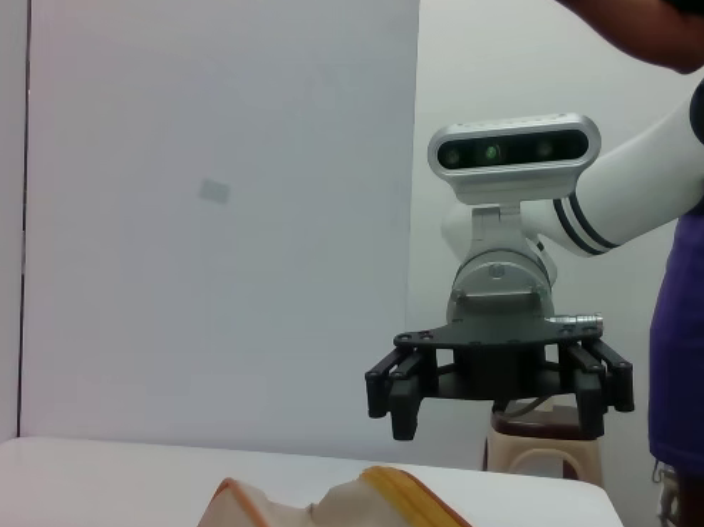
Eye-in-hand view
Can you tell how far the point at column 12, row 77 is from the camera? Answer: Approximately 0.874 m.
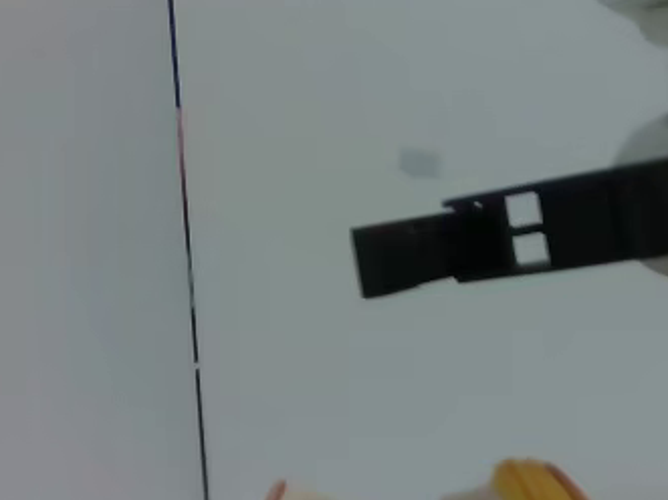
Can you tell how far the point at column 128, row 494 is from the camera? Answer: Approximately 0.892 m.
